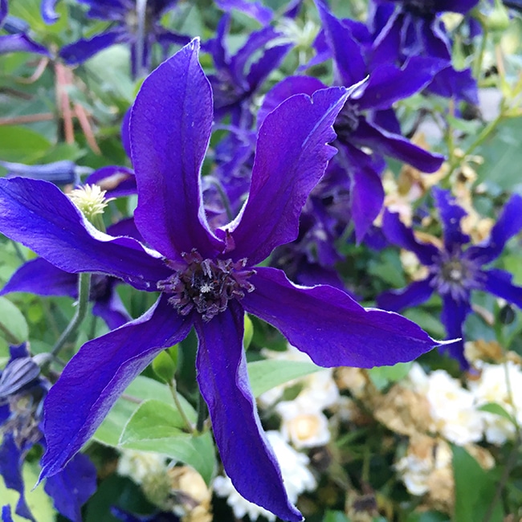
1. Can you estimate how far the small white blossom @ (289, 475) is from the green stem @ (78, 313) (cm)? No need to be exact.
9 centimeters
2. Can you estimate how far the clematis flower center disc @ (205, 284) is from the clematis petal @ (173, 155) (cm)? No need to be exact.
3 centimeters
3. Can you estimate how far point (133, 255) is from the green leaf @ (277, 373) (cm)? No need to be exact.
6 centimeters
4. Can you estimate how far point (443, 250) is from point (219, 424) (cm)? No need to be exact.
15 centimeters
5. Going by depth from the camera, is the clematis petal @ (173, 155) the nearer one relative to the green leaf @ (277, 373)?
yes
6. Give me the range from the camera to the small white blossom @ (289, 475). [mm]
246 millimeters
